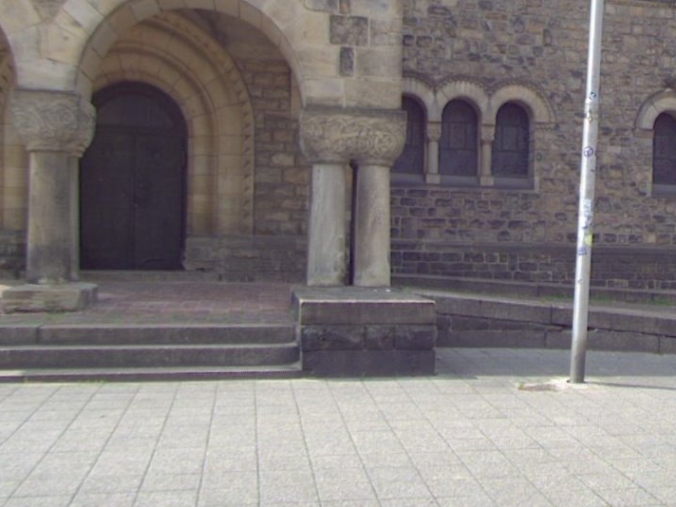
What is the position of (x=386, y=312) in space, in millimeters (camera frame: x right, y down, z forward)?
(455, 514, 8478)

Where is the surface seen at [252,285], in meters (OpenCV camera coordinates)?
(-1.15, 0.43, 13.68)

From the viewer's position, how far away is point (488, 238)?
1742cm

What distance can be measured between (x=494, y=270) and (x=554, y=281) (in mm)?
1934

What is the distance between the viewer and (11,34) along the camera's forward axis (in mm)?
9824

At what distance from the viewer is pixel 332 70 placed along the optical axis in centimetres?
1009

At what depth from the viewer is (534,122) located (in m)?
17.7

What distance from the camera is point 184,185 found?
642 inches

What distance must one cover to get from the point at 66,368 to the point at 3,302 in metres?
1.79

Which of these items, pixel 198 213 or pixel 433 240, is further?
pixel 433 240

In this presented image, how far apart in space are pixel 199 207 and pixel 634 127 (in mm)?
8290

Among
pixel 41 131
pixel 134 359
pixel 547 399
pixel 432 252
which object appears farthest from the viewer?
pixel 432 252

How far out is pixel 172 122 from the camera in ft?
53.6

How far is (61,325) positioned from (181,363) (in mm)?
1129

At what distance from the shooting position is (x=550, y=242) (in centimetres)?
1743

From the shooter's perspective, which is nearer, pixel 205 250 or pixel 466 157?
pixel 205 250

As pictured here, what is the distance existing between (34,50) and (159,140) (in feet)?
21.0

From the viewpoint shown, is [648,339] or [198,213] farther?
[198,213]

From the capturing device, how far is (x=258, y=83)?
605 inches

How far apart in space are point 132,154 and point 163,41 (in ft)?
6.30

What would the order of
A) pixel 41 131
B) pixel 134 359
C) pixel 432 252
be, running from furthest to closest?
pixel 432 252 > pixel 41 131 > pixel 134 359

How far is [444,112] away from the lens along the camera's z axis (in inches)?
701

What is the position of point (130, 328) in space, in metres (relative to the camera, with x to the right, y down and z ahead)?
(-1.79, 0.64, 8.86)
